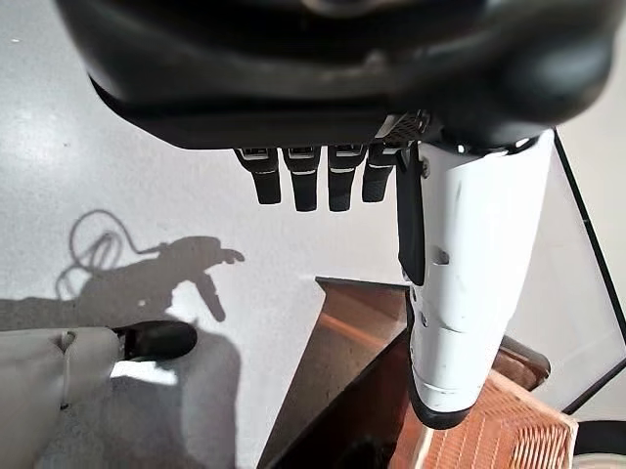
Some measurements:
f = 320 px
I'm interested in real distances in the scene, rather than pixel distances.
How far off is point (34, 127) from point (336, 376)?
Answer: My estimate is 0.736 metres.
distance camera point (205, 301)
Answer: Looks like 0.595 metres.
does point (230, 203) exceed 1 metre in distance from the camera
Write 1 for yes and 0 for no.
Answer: 0
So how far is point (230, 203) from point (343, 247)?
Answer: ~0.292 metres
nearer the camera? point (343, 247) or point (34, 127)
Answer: Closer: point (34, 127)
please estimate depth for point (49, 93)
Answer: 0.578 metres from the camera.
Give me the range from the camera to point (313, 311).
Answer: It's 0.691 metres away.
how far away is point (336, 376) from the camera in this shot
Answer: I'd estimate 0.664 metres.
